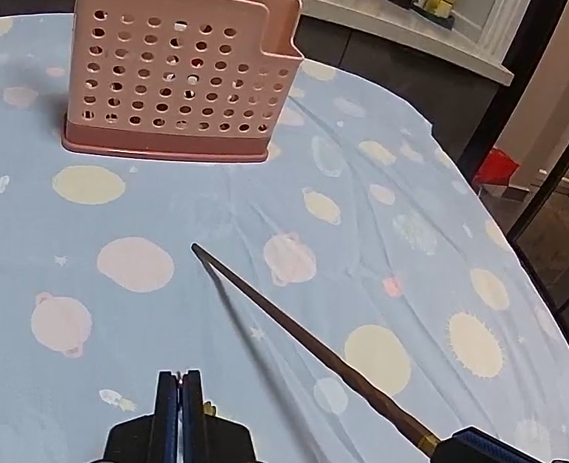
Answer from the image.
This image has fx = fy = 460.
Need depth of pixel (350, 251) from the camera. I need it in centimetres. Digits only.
36.4
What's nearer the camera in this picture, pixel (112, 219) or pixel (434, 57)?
pixel (112, 219)
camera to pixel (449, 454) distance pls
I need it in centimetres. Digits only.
15.0
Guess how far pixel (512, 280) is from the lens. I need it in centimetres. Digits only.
44.2
